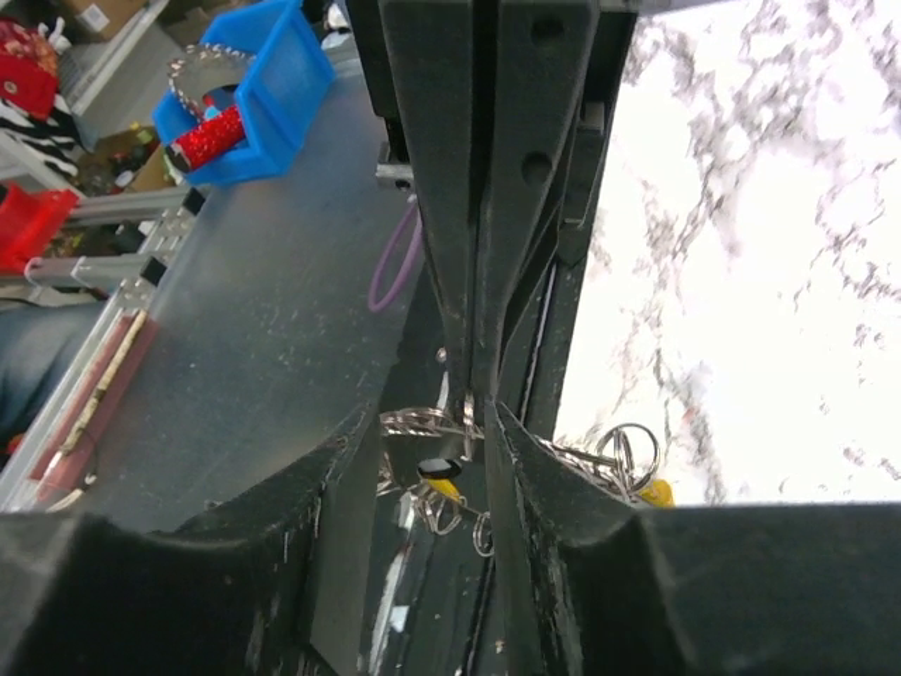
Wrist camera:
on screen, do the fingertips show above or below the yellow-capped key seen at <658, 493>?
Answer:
Above
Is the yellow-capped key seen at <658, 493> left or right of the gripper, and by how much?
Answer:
Right: 138 mm
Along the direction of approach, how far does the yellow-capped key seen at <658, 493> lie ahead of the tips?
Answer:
72 mm
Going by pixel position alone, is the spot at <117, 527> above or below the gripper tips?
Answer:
Below
